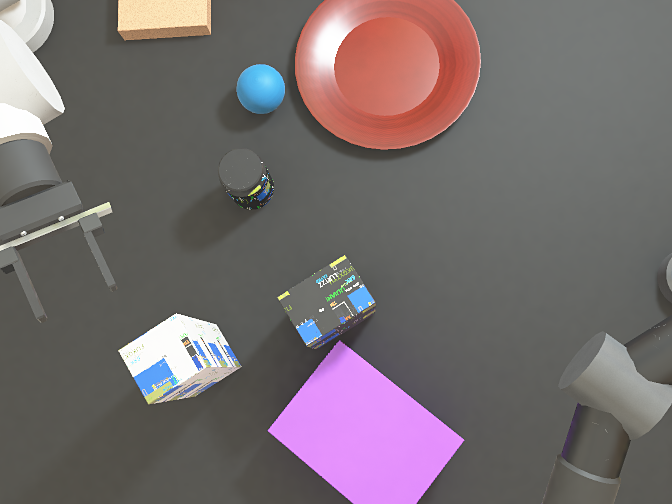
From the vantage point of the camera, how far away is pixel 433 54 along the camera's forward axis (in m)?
0.957

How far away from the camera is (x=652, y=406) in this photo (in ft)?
1.725

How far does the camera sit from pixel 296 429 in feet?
2.647

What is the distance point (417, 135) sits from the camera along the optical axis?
92.4cm

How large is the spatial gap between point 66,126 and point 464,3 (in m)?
0.599

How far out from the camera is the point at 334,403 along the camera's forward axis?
2.657 feet

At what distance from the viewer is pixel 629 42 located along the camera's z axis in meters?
0.950

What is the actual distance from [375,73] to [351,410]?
1.528 feet

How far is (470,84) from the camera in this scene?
36.67 inches

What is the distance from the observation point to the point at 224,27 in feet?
3.231

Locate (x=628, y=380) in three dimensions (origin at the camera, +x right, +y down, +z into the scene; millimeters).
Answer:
(225, 99, 530)

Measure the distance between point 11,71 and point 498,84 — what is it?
2.066 feet

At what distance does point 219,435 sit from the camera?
0.888m

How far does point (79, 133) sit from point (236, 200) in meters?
0.273

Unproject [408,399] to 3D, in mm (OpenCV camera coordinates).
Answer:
(86, 175, 806)

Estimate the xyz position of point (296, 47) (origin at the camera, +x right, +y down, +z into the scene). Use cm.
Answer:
(-5.7, -29.4, 97.4)
